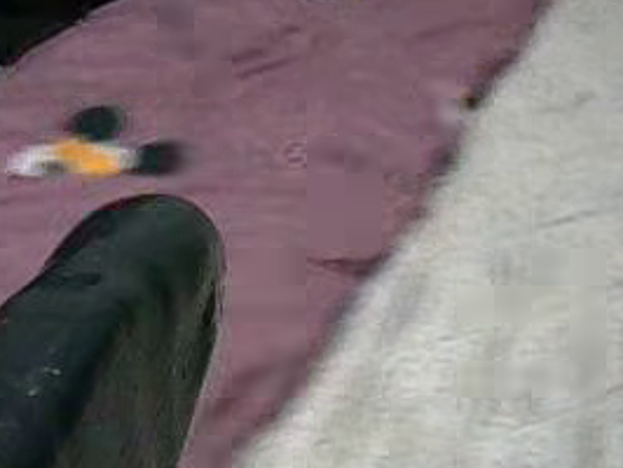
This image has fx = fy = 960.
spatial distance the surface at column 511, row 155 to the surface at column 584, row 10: 41.3 centimetres
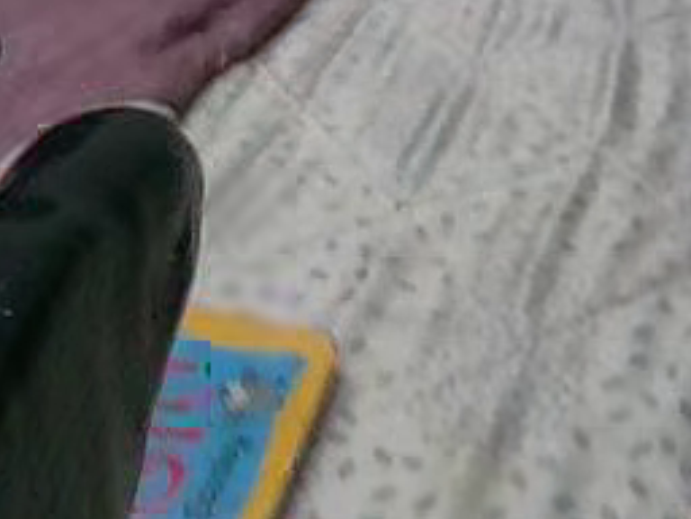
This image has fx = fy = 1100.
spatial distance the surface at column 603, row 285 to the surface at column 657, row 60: 18.9 centimetres
